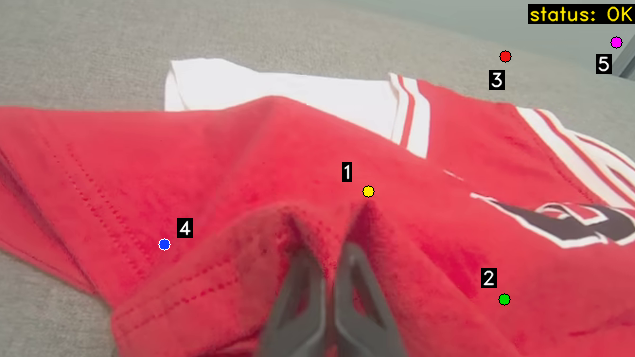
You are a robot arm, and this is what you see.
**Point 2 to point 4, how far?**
11 cm.

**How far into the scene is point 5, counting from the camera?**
75 cm.

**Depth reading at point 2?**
14 cm.

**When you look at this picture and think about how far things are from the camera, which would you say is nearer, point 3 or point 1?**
Point 1.

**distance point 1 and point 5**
79 cm.

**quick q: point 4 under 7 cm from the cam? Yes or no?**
No.

